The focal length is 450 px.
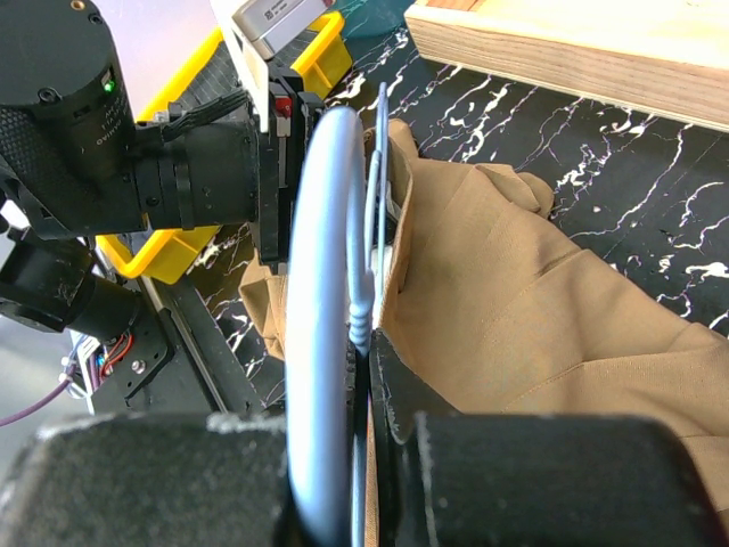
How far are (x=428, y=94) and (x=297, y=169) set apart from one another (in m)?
0.28

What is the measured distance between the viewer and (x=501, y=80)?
0.42 metres

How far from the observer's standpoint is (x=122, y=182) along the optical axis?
20.5 cm

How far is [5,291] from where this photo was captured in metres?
0.38

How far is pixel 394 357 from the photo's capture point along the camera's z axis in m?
0.11

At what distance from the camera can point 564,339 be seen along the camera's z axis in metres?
0.24

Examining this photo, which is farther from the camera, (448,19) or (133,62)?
(133,62)

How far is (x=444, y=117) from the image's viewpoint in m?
0.43

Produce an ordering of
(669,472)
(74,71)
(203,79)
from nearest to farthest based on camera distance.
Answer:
(669,472), (74,71), (203,79)

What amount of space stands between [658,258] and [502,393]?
0.480 feet

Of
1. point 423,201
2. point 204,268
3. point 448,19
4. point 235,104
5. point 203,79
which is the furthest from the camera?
point 203,79

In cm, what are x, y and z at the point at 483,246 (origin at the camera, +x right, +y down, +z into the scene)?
(7.2, -2.0, 28.0)

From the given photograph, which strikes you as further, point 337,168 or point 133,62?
point 133,62

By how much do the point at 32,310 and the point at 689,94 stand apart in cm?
55.3

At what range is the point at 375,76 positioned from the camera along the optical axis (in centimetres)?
51.1

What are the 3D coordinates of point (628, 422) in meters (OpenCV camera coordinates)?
(0.020, 0.011, 0.033)

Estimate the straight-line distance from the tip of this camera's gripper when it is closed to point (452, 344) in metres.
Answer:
0.13

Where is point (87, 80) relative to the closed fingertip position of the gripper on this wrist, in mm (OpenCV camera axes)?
(-94, -87, 1)

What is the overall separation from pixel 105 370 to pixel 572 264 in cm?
48.1

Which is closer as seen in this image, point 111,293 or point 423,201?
point 423,201

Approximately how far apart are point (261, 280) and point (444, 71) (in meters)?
0.29

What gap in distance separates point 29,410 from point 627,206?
616mm

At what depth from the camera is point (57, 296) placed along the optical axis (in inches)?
16.02

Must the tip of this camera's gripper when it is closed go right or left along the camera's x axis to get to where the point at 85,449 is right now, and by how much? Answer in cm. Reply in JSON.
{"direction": "left", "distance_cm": 1.9}

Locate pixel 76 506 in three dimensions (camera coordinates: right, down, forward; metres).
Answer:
(-0.020, 0.015, 0.030)

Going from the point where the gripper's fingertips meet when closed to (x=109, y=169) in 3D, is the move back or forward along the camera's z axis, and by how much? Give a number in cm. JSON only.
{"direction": "forward", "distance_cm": 4.3}

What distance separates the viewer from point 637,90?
1.071ft
